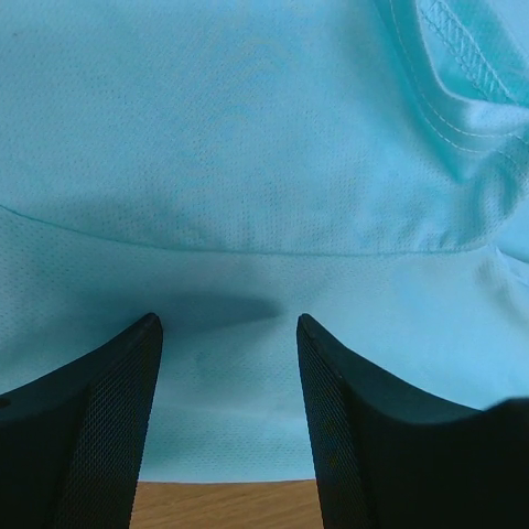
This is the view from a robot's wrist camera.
How far do the arm's fingertips sit from the cloth at (230, 170)? (in millimetres) Leave out the unit. 52
